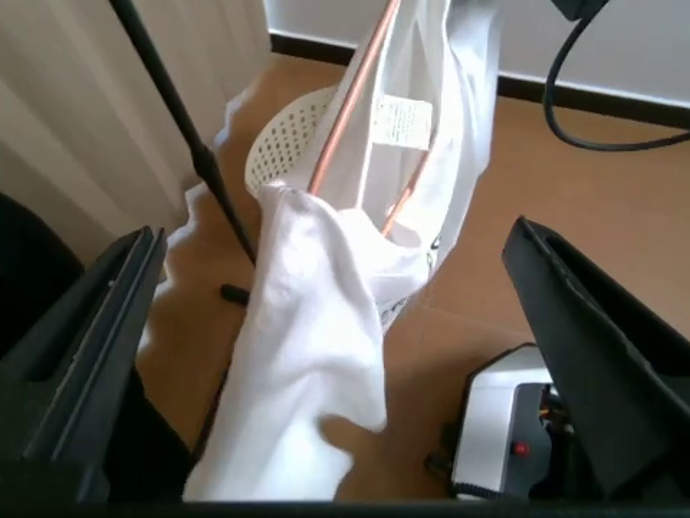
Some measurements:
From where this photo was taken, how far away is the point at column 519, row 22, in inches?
50.3 in.
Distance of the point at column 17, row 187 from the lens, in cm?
72.8 cm.
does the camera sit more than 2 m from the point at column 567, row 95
Nope.
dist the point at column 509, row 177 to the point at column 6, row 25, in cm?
126.8 cm.
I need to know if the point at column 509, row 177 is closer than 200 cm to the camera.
Yep.
